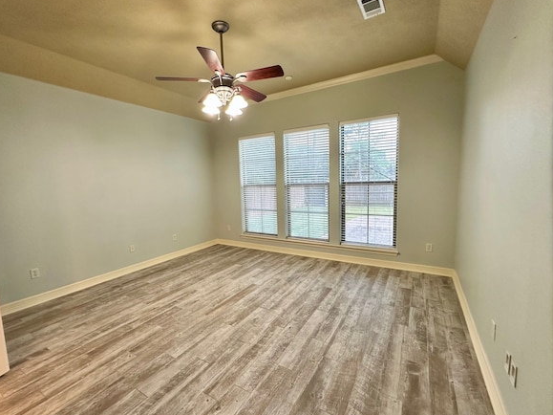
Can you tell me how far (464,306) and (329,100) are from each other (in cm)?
329

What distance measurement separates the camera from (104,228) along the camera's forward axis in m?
3.61

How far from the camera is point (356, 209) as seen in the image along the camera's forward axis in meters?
3.98

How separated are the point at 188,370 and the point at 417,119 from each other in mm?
3941

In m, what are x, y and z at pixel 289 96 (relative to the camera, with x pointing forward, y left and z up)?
(4.35, -0.23, 1.99)

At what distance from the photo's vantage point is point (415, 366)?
183cm

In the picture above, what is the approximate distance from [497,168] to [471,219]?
0.98 meters

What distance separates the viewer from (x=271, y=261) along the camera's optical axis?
426 centimetres

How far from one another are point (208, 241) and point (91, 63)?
143 inches

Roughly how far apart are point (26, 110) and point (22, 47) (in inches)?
28.1

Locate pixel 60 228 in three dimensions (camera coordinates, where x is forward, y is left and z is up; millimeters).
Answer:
(3157, 2864, -270)

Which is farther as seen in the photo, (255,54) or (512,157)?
(255,54)

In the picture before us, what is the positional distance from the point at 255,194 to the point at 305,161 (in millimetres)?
1303

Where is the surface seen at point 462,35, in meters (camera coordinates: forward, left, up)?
(2.42, -1.81, 1.68)

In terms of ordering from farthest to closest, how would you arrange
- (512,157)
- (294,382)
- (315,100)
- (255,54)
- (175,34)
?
(315,100) > (255,54) > (175,34) > (294,382) > (512,157)

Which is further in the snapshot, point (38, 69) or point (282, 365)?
point (38, 69)

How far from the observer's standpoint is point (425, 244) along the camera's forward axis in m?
3.54

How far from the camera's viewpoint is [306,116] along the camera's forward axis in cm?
424

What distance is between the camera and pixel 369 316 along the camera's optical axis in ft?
8.23

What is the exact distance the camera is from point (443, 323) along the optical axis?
2341 millimetres

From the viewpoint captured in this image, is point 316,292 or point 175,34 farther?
point 316,292

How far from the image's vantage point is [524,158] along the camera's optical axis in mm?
1180

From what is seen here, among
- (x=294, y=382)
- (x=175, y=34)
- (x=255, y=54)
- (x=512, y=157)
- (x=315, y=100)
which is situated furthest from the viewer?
(x=315, y=100)
